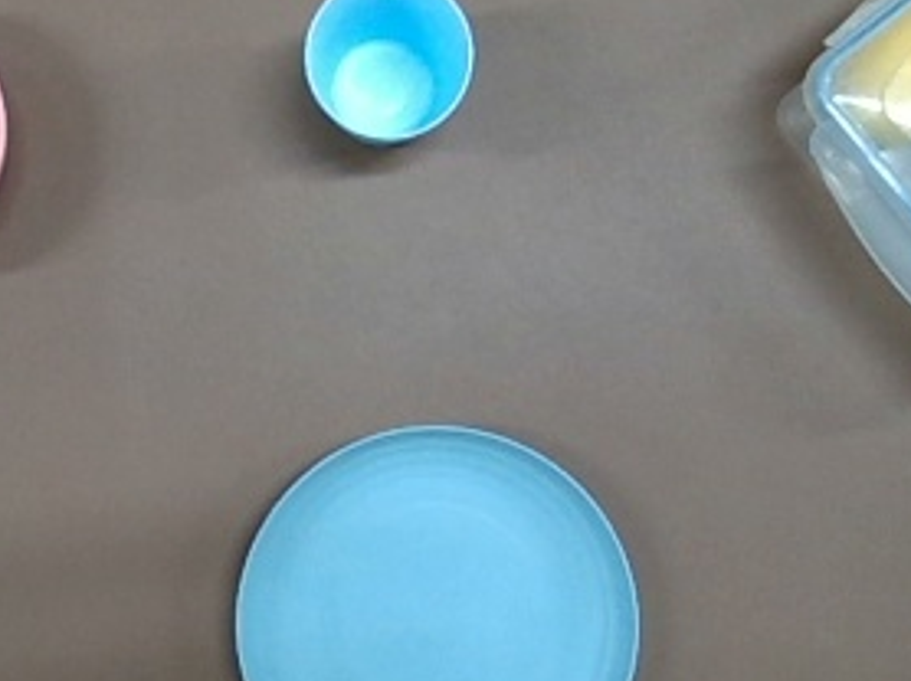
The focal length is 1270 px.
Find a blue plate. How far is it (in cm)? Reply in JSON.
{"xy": [437, 607], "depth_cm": 64.8}
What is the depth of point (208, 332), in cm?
65.9
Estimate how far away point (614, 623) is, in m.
0.638
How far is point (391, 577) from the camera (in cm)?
65.0
